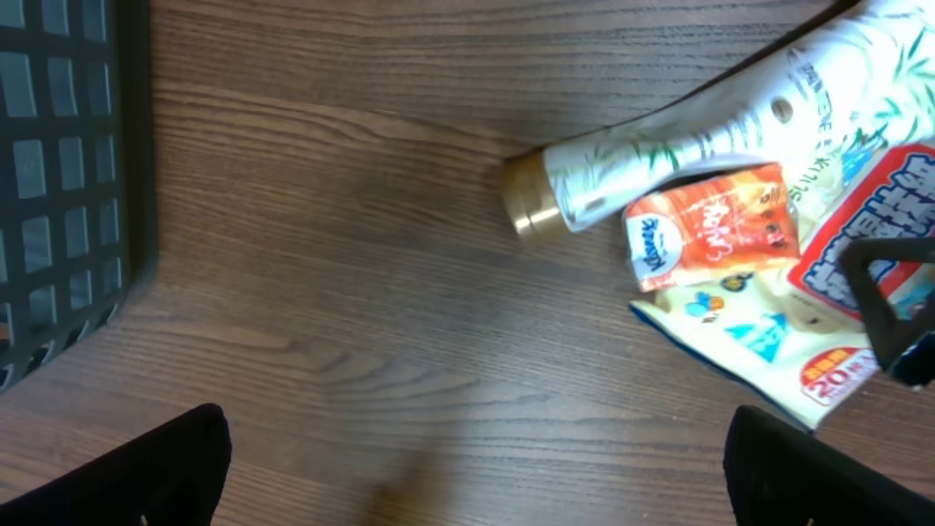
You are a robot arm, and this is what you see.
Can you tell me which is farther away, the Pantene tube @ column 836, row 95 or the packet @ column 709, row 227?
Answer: the packet
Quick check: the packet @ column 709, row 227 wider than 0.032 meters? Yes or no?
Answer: yes
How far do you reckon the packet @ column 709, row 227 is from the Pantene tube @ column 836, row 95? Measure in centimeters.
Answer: approximately 7.3 centimeters
